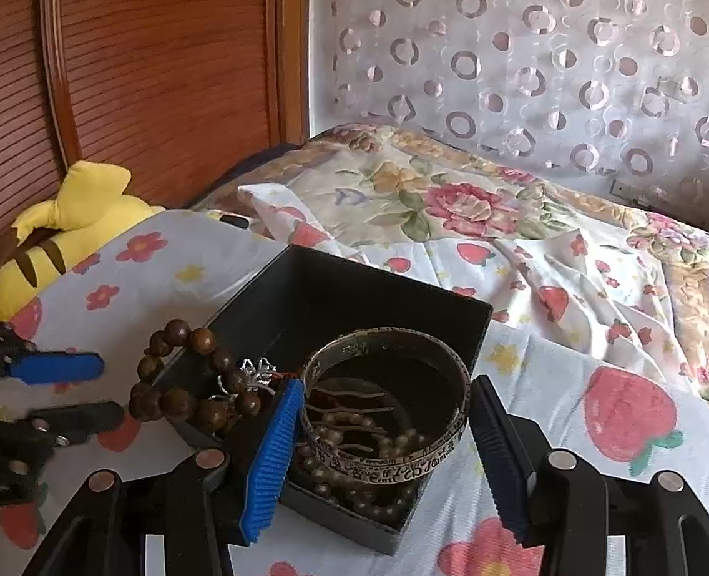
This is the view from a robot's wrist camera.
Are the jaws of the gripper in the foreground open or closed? The gripper's jaws are open, with a gap between them.
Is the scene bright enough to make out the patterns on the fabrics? Yes, the scene is lit well enough for the fabric patterns to be seen clearly.
Could you work out the distance between the point at <532, 140> and the point at <441, 43>, in centimeters? 66.6 cm
The yellow plush toy @ <57, 231> to the black open box @ <326, 274>, how far, in centimeters? 60.9 cm
Tell me the distance from the viewpoint to the black open box @ <326, 274>. I need it in centimeters. 23.0 cm
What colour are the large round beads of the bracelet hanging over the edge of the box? Brown
